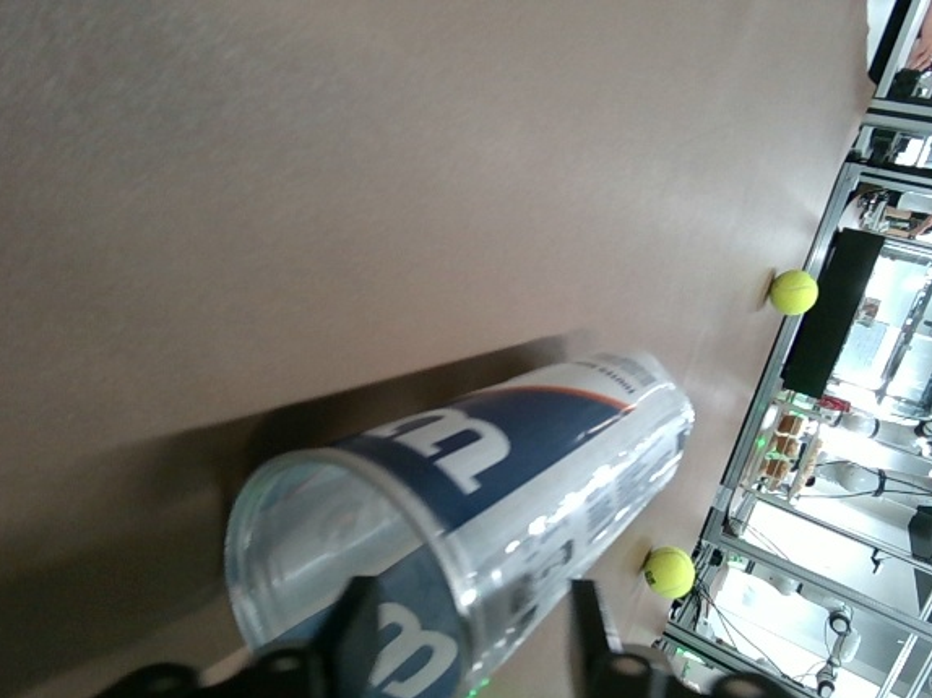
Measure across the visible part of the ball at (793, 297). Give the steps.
True size: about 6.7 cm
Opposite edges: (793, 270), (793, 314)
Size in the image = 314 - 270 = 44 px
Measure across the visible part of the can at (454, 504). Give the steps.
True size: about 7.1 cm
Opposite edges: (374, 429), (557, 601)
Size in the image = sqrt((557 - 374)^2 + (601 - 429)^2) = 251 px
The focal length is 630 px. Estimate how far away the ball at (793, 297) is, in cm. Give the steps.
Distance = focal length * true size / size in the image = 630 * 6.7 / 44 = 95.9 cm
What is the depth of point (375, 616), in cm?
15.8
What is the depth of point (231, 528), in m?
0.160
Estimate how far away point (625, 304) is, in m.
0.379
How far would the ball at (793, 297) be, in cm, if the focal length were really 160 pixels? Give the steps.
Distance = focal length * true size / size in the image = 160 * 6.7 / 44 = 24.4 cm
